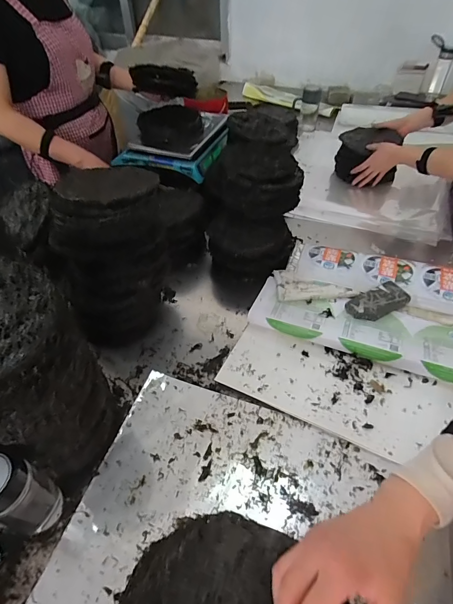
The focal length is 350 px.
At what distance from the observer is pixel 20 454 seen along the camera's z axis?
50.0 cm

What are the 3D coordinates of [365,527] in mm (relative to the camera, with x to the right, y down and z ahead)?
(116, 189, 295)

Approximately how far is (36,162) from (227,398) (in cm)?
95.7

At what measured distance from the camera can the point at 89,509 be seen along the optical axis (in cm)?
56.6

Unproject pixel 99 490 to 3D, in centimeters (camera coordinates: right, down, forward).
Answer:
(-21.2, 31.4, 58.5)

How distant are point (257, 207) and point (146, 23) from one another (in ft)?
6.346

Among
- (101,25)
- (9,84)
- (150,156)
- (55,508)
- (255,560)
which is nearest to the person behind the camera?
(255,560)

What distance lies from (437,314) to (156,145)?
0.968m

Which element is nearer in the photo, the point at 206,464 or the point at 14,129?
the point at 206,464

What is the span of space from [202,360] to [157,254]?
0.244 m

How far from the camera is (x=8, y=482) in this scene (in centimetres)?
43.9

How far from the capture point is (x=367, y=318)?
79.0 cm

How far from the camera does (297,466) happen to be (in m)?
0.607

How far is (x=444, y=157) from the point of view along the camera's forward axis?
3.009 ft

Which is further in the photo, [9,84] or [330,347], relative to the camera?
[9,84]

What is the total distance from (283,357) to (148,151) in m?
0.778

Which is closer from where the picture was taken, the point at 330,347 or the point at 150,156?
the point at 330,347

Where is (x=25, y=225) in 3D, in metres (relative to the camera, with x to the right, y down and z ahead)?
(-0.520, -0.197, 0.911)

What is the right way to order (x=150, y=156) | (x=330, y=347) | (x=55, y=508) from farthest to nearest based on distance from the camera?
(x=150, y=156), (x=330, y=347), (x=55, y=508)

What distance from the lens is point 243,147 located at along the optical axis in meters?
0.927

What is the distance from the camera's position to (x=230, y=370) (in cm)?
72.8

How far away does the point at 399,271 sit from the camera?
87.3cm

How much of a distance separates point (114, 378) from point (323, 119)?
5.243 ft
